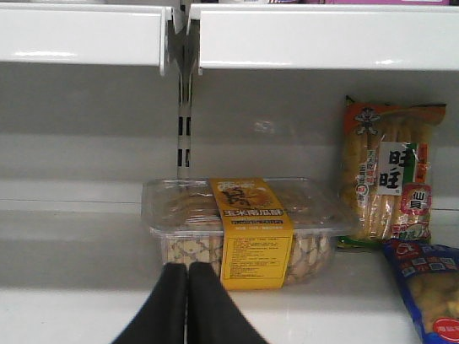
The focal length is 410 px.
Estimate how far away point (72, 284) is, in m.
0.487
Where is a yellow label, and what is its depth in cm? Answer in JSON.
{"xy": [244, 228], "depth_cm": 43.3}
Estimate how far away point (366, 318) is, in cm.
43.3
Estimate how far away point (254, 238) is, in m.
0.434
